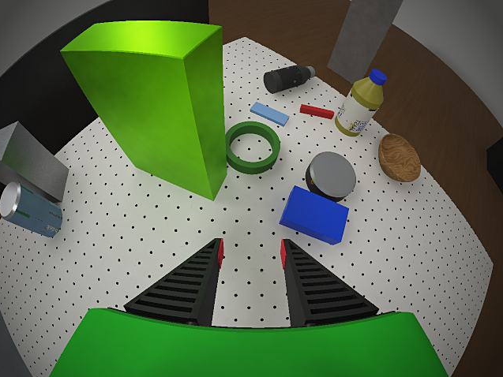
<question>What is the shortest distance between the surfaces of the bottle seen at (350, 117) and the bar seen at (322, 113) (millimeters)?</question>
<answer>7</answer>
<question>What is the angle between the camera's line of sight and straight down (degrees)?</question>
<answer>24</answer>
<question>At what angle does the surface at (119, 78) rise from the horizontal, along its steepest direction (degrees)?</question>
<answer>90</answer>
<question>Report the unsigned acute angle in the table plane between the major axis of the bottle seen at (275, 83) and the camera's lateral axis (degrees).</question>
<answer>31</answer>
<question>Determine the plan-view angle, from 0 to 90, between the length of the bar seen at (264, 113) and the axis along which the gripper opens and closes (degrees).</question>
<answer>28</answer>
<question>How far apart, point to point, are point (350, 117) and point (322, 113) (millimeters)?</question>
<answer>65</answer>
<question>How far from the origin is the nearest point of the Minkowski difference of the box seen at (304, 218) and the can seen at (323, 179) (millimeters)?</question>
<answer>6</answer>
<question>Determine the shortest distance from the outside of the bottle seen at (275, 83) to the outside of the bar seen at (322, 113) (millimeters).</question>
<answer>51</answer>
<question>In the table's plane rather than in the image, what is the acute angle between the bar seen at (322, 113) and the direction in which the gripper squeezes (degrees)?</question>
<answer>7</answer>
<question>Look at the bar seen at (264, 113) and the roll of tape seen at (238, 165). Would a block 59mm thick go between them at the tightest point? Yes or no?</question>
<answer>No.</answer>
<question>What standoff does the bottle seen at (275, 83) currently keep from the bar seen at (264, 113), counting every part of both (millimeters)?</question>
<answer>41</answer>
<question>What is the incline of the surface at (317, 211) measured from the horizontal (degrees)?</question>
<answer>0</answer>
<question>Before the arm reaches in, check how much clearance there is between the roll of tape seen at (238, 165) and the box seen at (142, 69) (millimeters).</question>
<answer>15</answer>
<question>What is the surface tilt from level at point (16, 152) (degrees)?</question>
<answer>90</answer>
